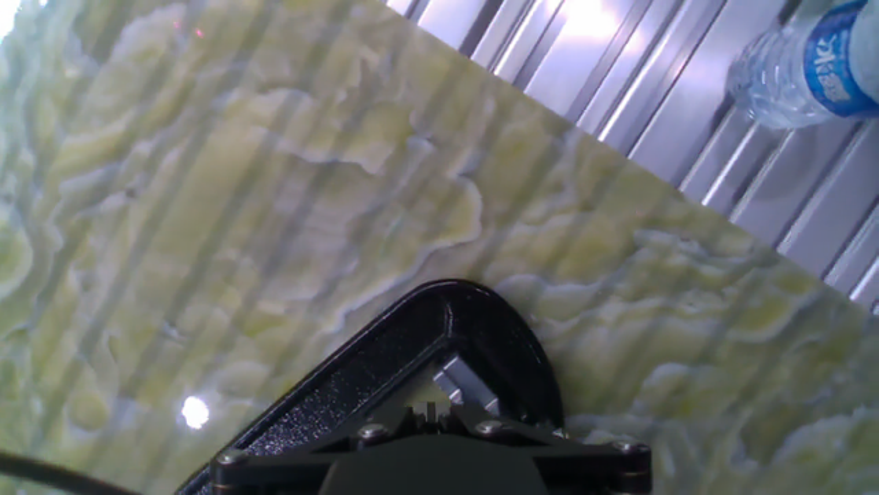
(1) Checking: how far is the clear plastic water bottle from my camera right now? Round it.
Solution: approximately 31 centimetres
